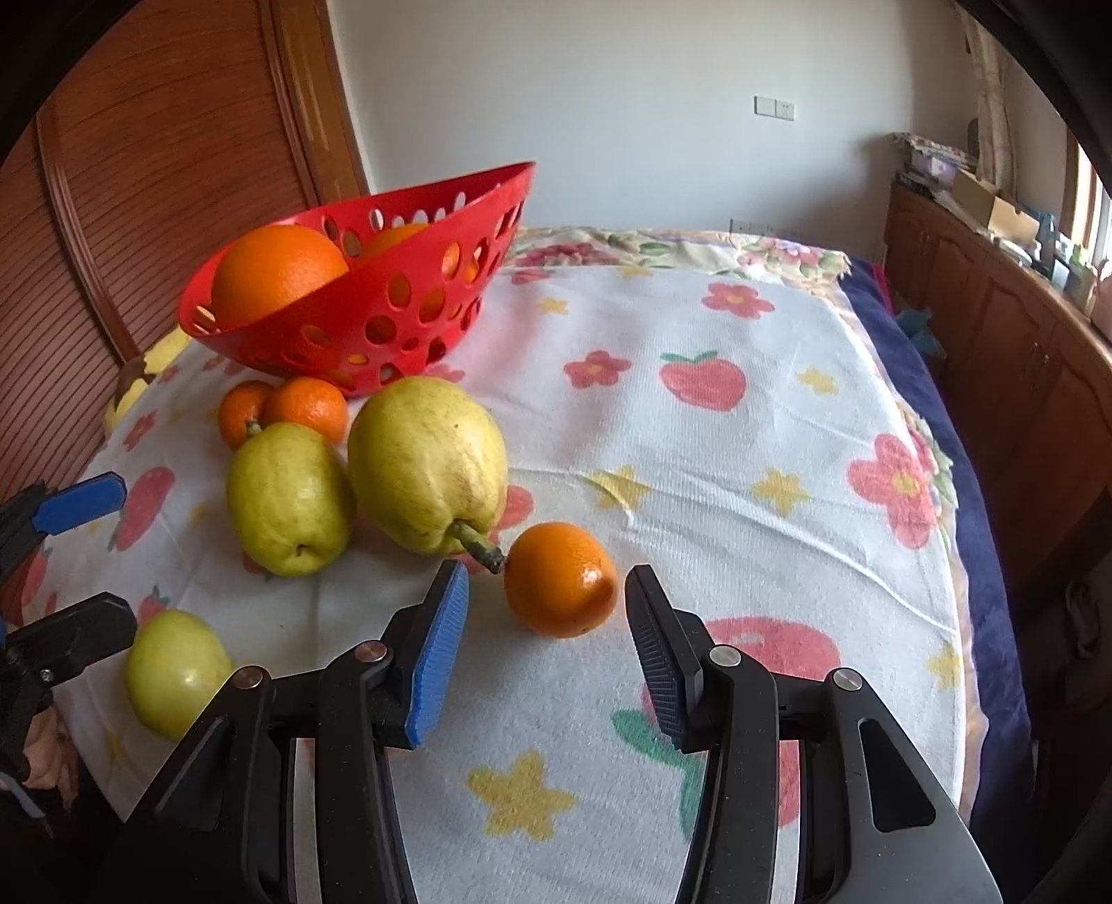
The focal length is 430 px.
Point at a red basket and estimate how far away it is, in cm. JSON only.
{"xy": [390, 307], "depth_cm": 17.1}
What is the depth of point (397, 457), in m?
0.130
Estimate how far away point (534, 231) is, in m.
1.158
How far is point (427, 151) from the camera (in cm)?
163.0
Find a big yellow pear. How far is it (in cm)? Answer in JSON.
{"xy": [428, 464], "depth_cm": 13.0}
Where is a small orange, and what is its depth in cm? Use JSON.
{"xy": [560, 579], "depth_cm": 11.8}
